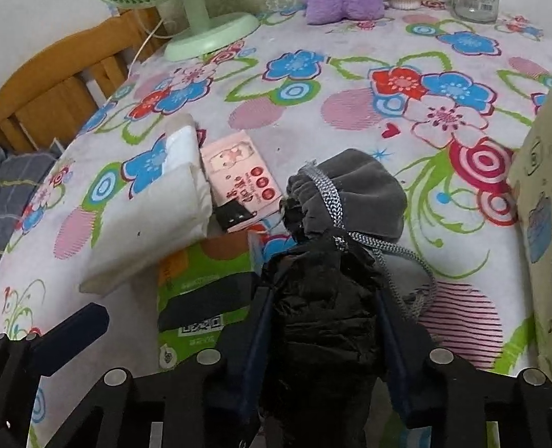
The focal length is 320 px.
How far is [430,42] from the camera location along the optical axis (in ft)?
0.978

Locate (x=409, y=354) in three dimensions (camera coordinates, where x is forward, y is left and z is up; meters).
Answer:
(0.076, -0.036, -0.037)

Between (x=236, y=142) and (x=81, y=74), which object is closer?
(x=236, y=142)

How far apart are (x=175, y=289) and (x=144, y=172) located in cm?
14.8

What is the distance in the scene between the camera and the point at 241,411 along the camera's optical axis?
67 millimetres

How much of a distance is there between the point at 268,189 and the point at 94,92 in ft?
2.562

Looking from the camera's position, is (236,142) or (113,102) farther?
(113,102)

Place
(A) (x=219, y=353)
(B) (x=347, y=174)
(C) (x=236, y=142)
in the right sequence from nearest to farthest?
1. (A) (x=219, y=353)
2. (B) (x=347, y=174)
3. (C) (x=236, y=142)

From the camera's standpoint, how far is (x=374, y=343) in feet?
0.317

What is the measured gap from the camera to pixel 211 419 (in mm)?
65

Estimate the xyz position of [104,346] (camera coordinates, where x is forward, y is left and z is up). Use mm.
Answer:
(167, 110, -75)

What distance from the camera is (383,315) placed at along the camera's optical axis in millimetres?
97

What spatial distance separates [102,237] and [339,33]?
37.1 centimetres

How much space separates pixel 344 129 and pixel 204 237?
0.440 ft

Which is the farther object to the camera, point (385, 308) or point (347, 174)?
point (347, 174)

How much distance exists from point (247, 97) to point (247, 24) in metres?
0.245

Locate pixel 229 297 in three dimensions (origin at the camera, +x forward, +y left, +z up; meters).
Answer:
(0.140, 0.022, -0.033)

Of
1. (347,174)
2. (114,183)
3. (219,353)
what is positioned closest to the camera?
(219,353)

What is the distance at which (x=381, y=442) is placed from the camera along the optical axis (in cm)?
10.3

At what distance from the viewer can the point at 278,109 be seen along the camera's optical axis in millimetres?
265

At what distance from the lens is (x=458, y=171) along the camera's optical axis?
0.175 metres

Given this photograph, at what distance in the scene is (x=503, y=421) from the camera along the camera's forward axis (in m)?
0.055

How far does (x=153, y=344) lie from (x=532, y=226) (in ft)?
0.688
